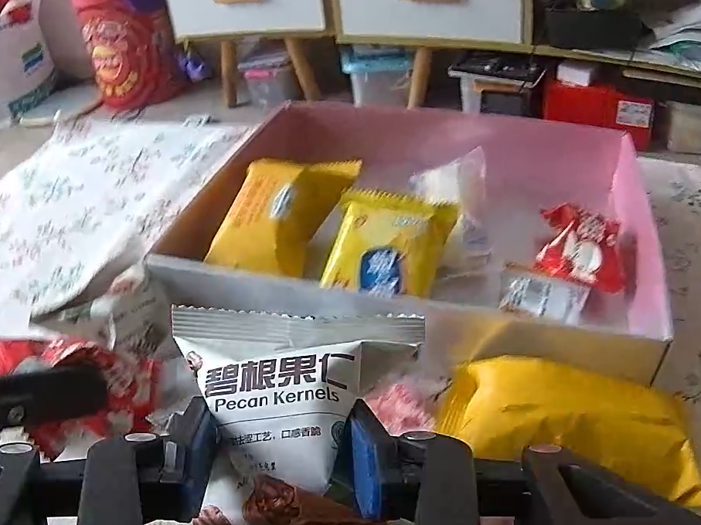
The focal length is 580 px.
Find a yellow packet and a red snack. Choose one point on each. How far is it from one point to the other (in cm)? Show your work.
Yellow packet: at (285, 201), depth: about 30.9 cm
Red snack: at (581, 253), depth: about 27.3 cm
Offset in the image plane: about 15.8 cm
Depth offset = 30.9 - 27.3 = 3.6 cm
Straight-line distance = sqrt(offset in the image plane^2 + depth offset^2) = sqrt(15.8^2 + 3.6^2) = 16.2 cm
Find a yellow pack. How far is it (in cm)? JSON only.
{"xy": [504, 406], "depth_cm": 19.0}
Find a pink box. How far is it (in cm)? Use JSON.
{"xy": [539, 162], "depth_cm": 36.4}
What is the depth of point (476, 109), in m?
1.133
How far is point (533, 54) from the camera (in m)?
1.020
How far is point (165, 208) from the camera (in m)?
0.422
